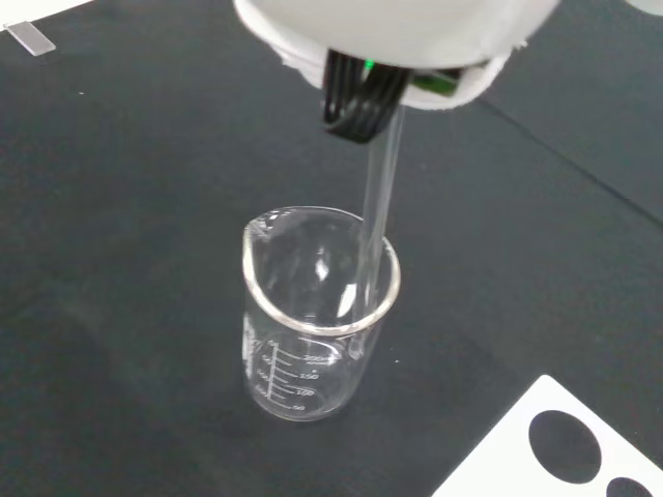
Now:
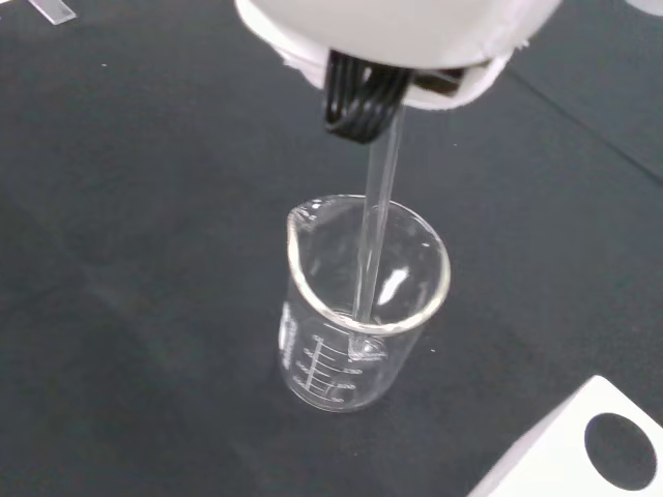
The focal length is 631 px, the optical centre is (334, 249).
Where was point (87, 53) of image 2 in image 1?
[63, 82]
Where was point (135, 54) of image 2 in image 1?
[110, 82]
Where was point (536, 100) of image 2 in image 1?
[498, 123]
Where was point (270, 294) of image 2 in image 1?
[237, 308]
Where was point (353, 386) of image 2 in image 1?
[312, 392]
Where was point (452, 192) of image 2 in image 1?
[416, 209]
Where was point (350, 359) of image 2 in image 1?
[306, 364]
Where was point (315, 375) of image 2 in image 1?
[275, 382]
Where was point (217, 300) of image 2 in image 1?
[183, 314]
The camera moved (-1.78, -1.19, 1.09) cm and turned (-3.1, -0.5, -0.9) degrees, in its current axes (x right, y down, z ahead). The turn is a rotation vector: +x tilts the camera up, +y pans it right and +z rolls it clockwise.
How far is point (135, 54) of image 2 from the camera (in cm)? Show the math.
In image 1: (110, 82)
Lens distortion: small
Corrected for the turn = (110, 82) rotated by (3.1, 0.5, 0.9) degrees = (116, 42)
Parallax in x = 116 - 135 = -19 px
Pixels from centre = 116 - 334 = -218 px
Depth = (focal length · move right - pixels from centre · move ahead) / parallax = (631 · (-1.78) - (-218) · 1.09) / (-19) = (-1123.18 - (-237.62)) / (-19) = -885.56 / (-19) = 46.6 cm
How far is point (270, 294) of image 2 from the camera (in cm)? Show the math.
In image 1: (237, 308)
Lens distortion: small
Corrected for the turn = (237, 308) rotated by (3.1, 0.5, 0.9) degrees = (242, 272)
Parallax in x = 242 - 270 = -28 px
Pixels from centre = 242 - 334 = -92 px
Depth = (focal length · move right - pixels from centre · move ahead) / parallax = (631 · (-1.78) - (-92) · 1.09) / (-28) = (-1123.18 - (-100.28)) / (-28) = -1022.9 / (-28) = 36.5 cm
